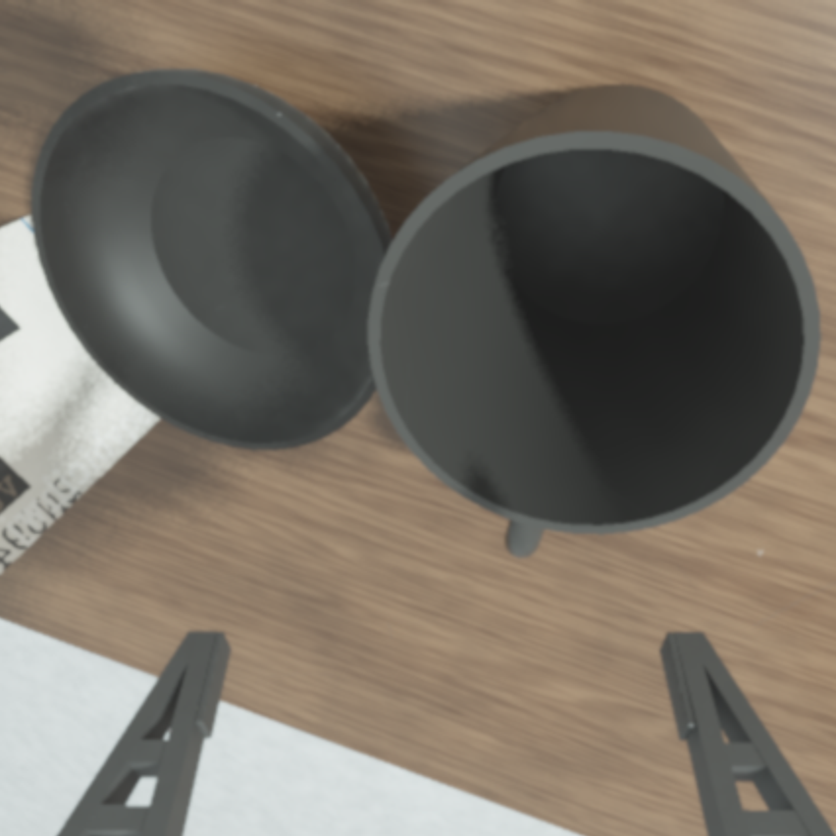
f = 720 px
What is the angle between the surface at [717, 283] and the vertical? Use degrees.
5 degrees.
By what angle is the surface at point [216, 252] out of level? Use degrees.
0 degrees.
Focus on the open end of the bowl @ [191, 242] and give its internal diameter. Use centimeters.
11.9 cm.
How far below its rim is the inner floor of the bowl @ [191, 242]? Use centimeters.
3.2 cm.
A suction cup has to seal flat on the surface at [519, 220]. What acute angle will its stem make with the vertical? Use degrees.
0 degrees.
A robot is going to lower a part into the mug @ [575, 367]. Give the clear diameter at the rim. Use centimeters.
8.2 cm.
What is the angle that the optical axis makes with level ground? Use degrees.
54 degrees.
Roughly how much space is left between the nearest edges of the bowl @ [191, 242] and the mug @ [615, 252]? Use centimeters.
2.1 cm.
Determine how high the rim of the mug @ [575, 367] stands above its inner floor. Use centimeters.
9.5 cm.
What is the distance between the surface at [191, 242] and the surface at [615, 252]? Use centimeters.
14.9 cm.
